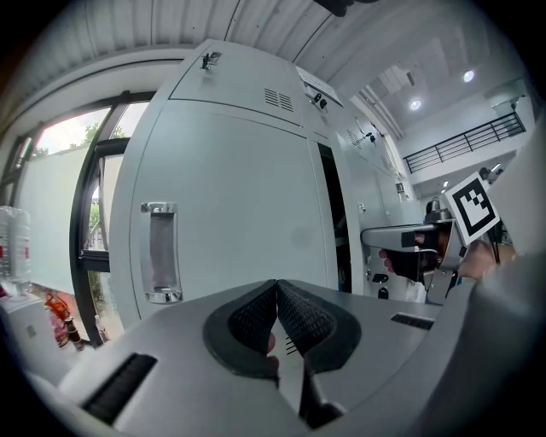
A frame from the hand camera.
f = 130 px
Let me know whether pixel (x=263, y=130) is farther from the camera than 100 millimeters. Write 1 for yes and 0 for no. 1
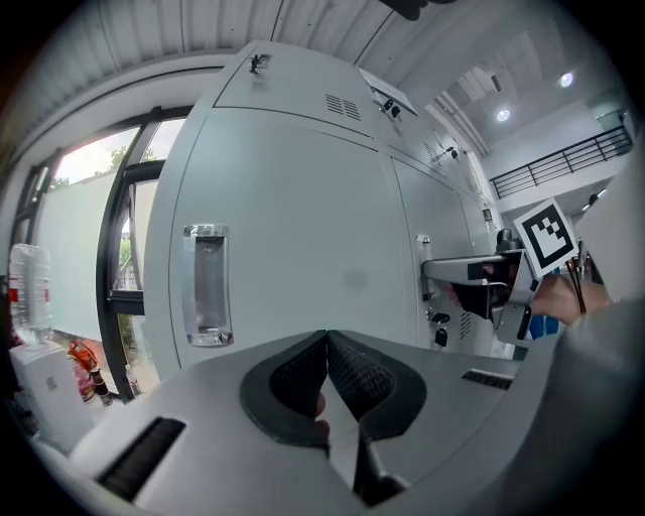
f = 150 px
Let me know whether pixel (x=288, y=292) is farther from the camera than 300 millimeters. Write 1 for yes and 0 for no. 0
